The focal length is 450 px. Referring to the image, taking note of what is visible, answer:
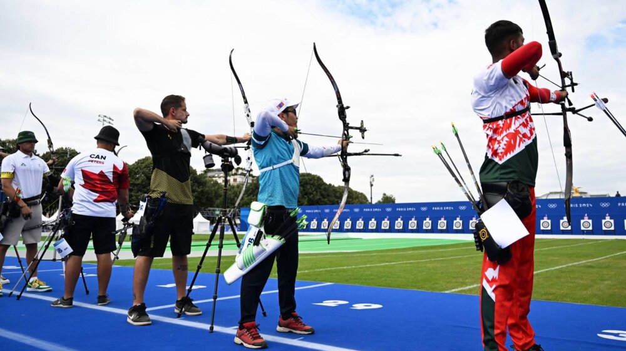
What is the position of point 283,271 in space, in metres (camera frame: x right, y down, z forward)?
(-0.26, 0.83, 3.94)

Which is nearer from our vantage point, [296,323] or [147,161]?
[296,323]

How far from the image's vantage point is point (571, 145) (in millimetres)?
3182

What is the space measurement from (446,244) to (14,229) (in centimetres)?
1826

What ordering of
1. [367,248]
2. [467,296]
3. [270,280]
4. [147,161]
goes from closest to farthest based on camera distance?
[467,296], [270,280], [367,248], [147,161]

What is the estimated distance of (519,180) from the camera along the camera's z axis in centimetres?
262

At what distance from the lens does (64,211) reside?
5633 millimetres

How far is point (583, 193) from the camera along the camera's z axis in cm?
5819

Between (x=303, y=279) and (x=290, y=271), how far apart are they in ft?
12.0

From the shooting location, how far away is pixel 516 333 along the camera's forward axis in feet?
8.50

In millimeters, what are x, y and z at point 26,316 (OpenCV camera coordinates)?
(-2714, 1332, 4301)

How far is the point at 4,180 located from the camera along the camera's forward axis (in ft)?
19.1

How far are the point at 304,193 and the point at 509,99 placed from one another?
6359 centimetres

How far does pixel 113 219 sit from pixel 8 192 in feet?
5.60

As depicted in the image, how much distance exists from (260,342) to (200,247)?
51.1ft

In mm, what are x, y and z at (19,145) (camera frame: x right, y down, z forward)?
(-3880, -401, 5992)

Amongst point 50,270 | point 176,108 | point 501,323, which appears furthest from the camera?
point 50,270

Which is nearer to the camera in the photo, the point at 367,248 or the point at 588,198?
the point at 367,248

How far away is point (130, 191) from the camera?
51.1m

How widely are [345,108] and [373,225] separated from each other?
96.5 ft

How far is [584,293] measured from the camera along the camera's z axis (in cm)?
588

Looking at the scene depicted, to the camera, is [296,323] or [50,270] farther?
[50,270]

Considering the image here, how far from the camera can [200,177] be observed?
6594 centimetres
